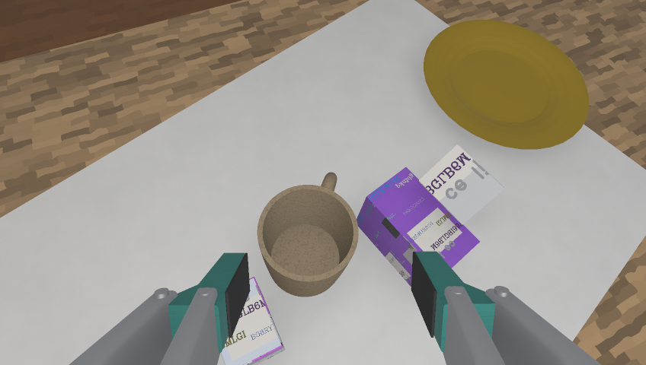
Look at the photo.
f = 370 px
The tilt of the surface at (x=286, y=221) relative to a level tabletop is 88°.
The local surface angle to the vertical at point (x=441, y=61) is 79°.
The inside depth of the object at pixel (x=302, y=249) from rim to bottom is 8 centimeters.
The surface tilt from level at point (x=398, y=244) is 90°.
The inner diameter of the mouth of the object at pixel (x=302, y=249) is 7 centimeters.
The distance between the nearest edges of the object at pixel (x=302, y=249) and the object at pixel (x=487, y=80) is 16 centimeters.
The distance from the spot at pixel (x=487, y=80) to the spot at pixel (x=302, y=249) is 31 centimeters.
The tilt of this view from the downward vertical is 26°.
